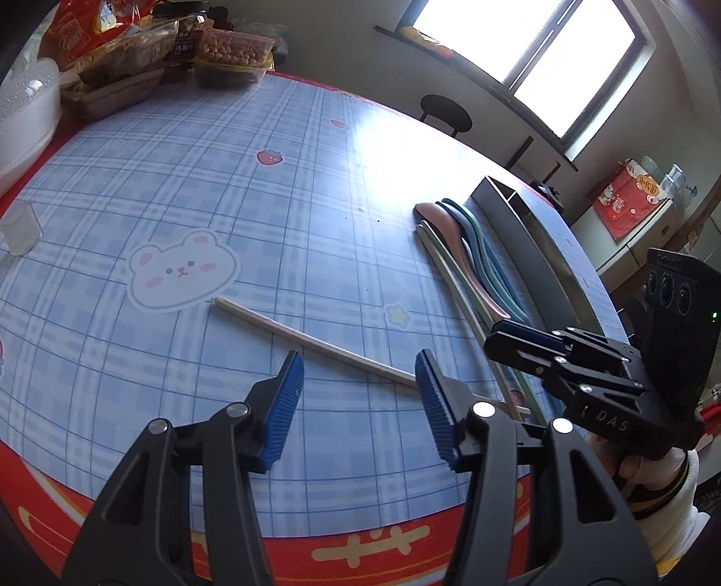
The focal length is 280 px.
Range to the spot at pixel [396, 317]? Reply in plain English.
The image puts the spot at pixel [396, 317] at a depth of 0.178 m.
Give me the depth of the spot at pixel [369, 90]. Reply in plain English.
From the lens, the spot at pixel [369, 90] is about 1.013 m away.
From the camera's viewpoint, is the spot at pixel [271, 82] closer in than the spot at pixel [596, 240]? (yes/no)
Yes
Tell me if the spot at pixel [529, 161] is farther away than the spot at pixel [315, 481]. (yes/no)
Yes
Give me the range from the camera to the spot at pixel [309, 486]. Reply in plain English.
The estimated depth of the spot at pixel [309, 486] from the camera is 0.100 m.
